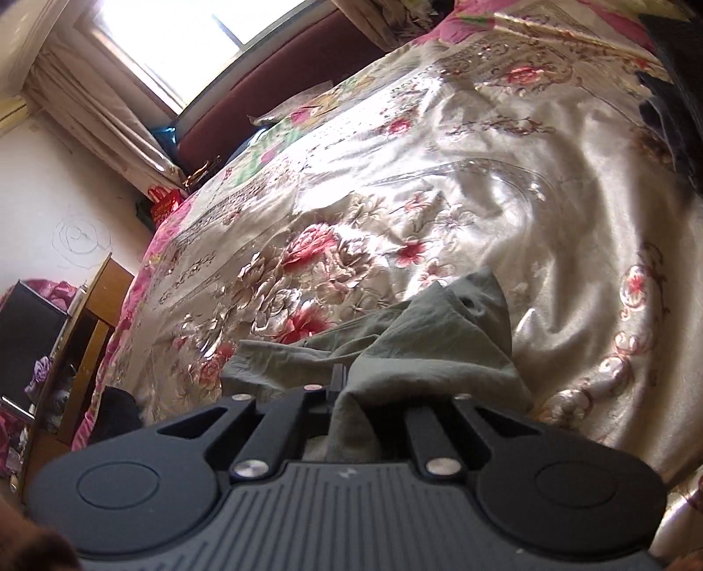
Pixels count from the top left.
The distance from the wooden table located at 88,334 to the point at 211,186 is 98 centimeters.
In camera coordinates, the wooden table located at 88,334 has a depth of 125 centimeters.
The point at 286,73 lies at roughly 170 centimeters from the camera.
